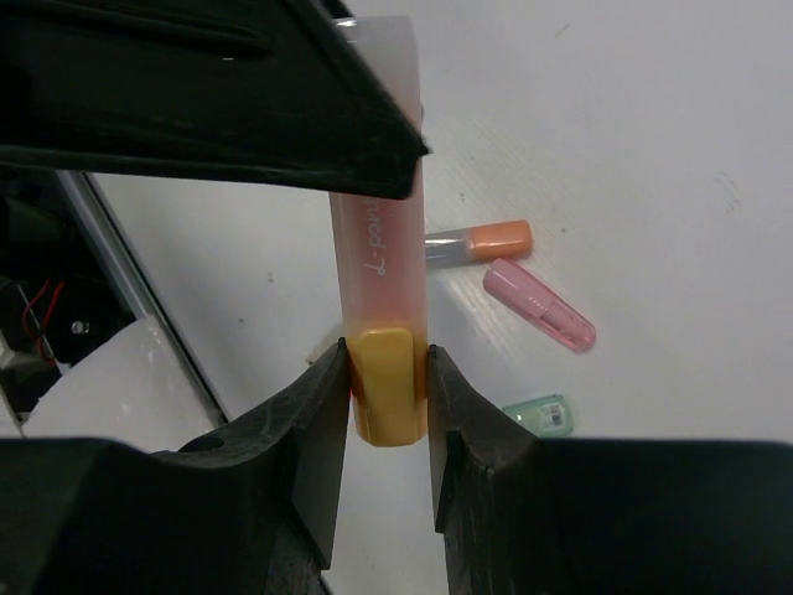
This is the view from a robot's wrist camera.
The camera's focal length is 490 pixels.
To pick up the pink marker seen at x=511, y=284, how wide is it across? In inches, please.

1.0

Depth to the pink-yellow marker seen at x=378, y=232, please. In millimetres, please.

124

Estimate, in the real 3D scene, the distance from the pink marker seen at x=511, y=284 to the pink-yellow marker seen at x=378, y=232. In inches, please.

8.8

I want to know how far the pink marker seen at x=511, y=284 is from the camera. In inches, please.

13.1

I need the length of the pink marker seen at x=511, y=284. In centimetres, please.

8.5

